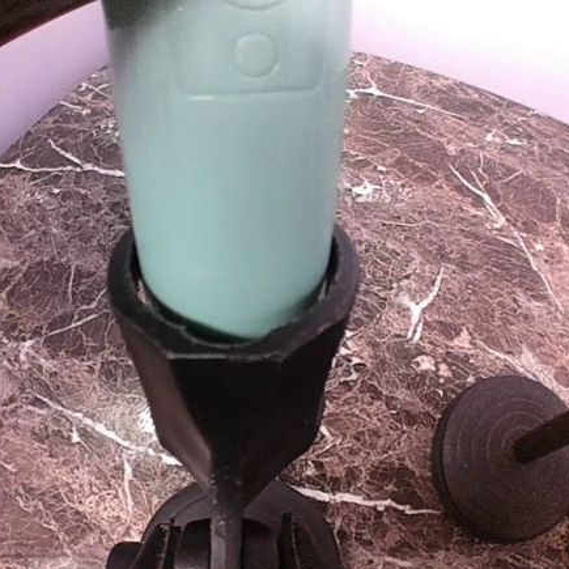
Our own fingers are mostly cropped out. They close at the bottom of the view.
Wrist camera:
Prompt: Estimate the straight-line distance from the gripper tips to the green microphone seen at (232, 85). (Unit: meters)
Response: The fingertips are 0.091 meters from the green microphone seen at (232, 85).

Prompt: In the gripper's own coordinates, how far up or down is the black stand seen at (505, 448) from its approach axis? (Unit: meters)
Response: The TCP, moving up or down in the tool frame to center on the black stand seen at (505, 448), needs to go 0.083 meters down.

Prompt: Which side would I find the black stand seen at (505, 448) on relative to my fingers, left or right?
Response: For the black stand seen at (505, 448), it's right.

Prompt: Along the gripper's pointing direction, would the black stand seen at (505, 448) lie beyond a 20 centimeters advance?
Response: no

